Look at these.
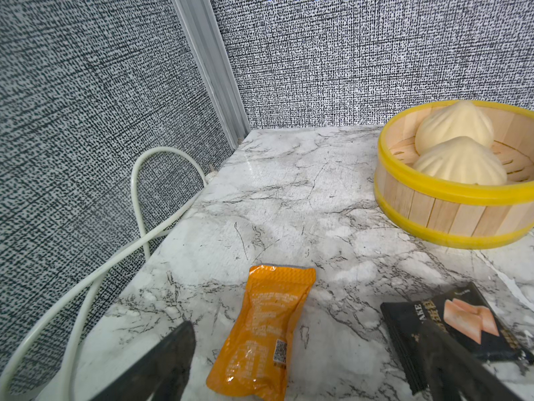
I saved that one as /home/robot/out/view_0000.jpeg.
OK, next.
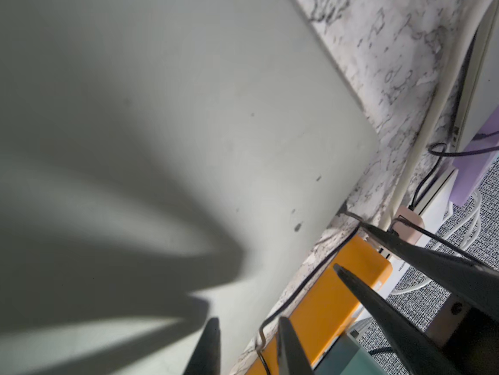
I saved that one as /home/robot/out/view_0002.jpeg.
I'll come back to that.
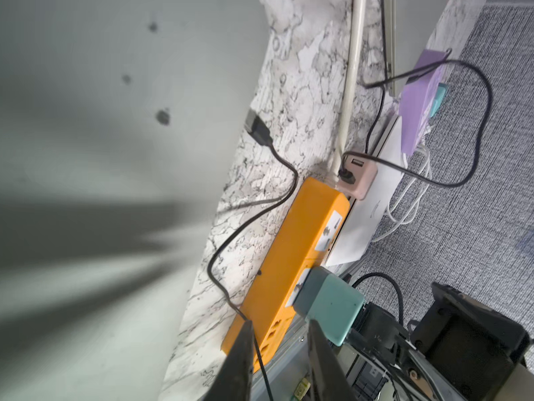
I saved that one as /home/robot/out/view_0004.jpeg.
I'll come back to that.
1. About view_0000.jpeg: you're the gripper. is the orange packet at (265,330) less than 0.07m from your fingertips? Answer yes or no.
no
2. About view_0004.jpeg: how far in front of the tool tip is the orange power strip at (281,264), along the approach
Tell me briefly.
That'd be 0.073m.
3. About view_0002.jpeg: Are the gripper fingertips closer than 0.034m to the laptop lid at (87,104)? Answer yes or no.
no
